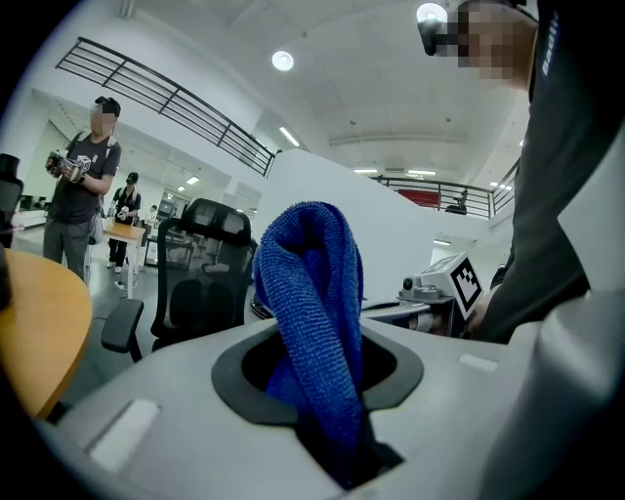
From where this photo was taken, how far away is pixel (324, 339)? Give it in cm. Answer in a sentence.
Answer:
The camera sees pixel (324, 339) at a depth of 6cm.
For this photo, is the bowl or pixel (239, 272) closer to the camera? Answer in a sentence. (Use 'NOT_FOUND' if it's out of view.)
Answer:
NOT_FOUND
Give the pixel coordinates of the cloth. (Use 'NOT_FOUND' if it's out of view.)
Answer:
(313, 321)
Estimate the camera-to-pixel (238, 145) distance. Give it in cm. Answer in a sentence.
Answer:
The camera sees pixel (238, 145) at a depth of 307cm.
